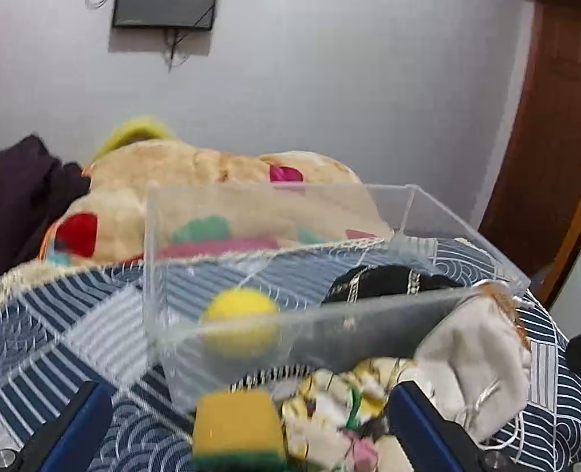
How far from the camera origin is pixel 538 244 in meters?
1.776

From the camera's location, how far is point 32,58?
1.024 m

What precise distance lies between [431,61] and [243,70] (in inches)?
40.27

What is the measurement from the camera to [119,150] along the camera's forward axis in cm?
75.1

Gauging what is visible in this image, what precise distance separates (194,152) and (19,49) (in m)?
1.078

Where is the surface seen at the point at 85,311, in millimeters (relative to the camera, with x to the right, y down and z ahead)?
(-156, 54, 232)

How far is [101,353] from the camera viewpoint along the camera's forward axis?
20.1 cm

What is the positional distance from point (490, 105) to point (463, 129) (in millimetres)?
302

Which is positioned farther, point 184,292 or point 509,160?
point 509,160

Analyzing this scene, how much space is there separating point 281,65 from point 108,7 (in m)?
0.786

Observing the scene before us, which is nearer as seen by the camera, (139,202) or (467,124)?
(139,202)

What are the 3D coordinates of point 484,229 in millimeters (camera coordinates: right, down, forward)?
(1374, -86, 2224)

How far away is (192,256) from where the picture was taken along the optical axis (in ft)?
1.018

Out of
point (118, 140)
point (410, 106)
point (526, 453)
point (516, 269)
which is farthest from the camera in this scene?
point (410, 106)

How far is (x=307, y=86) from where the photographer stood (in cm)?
152.8

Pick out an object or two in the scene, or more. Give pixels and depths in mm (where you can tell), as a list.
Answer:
- white pouch (474, 370): 167 mm
- yellow ball (240, 319): 151 mm
- clear plastic box (371, 313)
- wooden door (560, 106)
- floral scrunchie (342, 433): 143 mm
- beige blanket (216, 181)

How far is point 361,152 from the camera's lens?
5.856ft

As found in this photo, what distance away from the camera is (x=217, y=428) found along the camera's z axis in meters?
0.113
